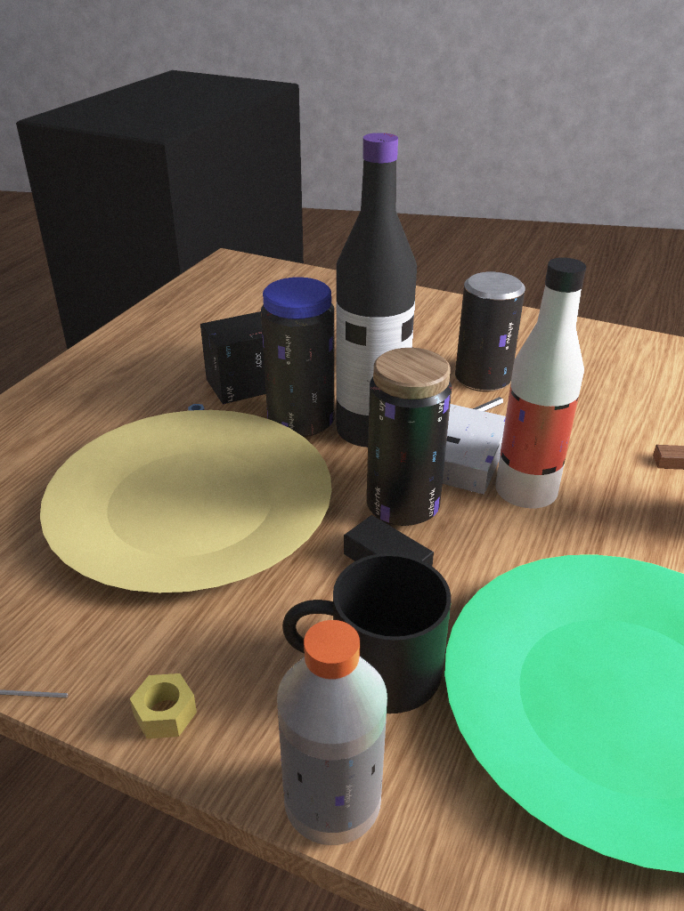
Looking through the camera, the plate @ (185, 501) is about 759 mm away.
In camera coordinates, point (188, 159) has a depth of 1441 mm.
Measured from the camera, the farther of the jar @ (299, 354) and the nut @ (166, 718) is the jar.
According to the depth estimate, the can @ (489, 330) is 874 mm from the camera.
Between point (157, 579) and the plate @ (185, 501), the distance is 114 mm.
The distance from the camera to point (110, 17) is 3414 mm.
